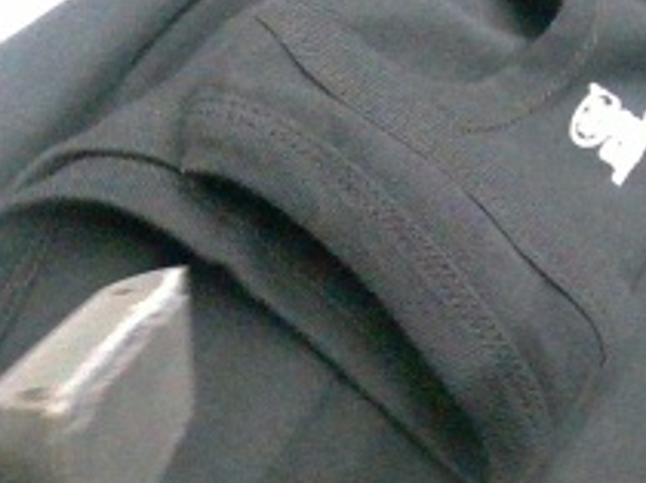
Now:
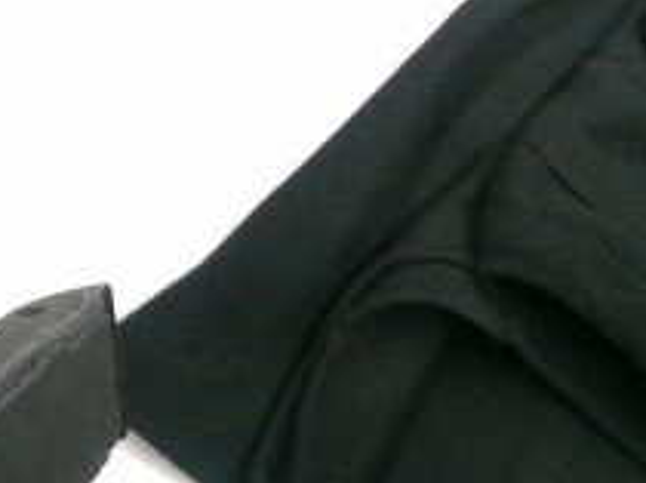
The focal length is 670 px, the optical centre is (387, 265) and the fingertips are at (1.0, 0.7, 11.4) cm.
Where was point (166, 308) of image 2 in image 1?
out of view
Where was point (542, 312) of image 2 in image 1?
[268, 226]
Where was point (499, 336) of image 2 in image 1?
[206, 253]
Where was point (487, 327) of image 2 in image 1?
[187, 240]
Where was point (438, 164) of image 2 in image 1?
[164, 52]
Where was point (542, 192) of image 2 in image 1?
[267, 74]
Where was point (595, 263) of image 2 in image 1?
[316, 157]
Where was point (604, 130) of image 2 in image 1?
[382, 26]
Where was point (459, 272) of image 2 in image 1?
[157, 171]
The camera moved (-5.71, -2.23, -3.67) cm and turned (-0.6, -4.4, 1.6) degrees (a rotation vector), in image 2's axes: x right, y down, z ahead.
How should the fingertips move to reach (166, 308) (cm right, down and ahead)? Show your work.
In image 1: out of view, so can't triangulate
Depth by eye ≈ 18.3 cm
Right of the camera = (x - centre x) × depth / focal length = (166 - 387) × 18.3 / 670 = -6.0 cm
Down from the camera = (y - centre y) × depth / focal length = (308 - 265) × 18.3 / 670 = 1.2 cm
From the fingertips = (right, down, depth) - fingertips = (-6.0, 1.2, 18.3) - (1.0, 0.7, 11.4) = (-7.0, 0.5, 6.9) cm
Is that point where the fingertips would close? no
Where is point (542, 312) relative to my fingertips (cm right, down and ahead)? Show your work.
In image 1: (268, 226)
Lens distortion: small
Corrected for the turn = (268, 226) rotated by (0.6, 4.4, -1.6) degrees = (319, 222)
Shift in x = 319 - 542 = -223 px
Pixels from centre = 319 - 387 = -68 px
Depth = (focal length × move right - pixels from centre × move ahead) / shift = (670 × (-5.71) - (-68) × (-3.67)) / (-223) = (-3825.7 - 249.56) / (-223) = -4075.26 / (-223) = 18.3 cm
Right of the camera = (x - centre x) × depth / focal length = (542 - 387) × 18.3 / 670 = 4.2 cm
Down from the camera = (y - centre y) × depth / focal length = (312 - 265) × 18.3 / 670 = 1.3 cm
From the fingertips = (right, down, depth) - fingertips = (4.2, 1.3, 18.3) - (1.0, 0.7, 11.4) = (3.2, 0.6, 6.9) cm
Is that point where the fingertips would close? no
